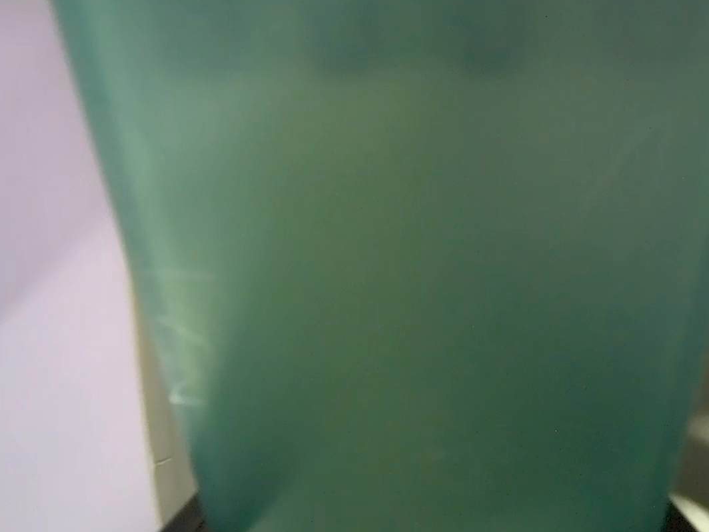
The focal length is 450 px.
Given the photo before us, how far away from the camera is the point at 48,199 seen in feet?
1.424

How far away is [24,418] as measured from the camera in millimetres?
452

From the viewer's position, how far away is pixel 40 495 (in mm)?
469

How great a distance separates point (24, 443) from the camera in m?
0.455

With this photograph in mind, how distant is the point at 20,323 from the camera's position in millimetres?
439
